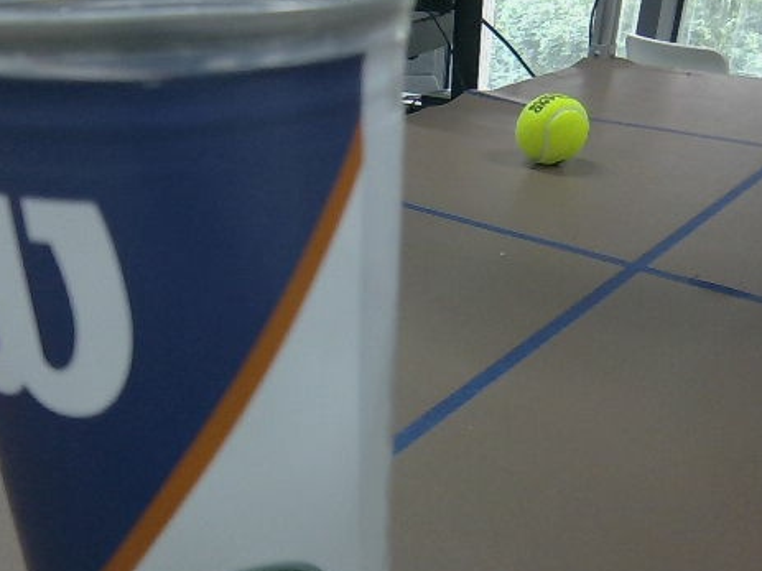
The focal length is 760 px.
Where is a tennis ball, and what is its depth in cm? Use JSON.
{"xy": [553, 122], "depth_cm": 72.1}
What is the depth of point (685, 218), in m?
0.623
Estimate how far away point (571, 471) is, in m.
0.346
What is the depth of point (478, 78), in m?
1.147
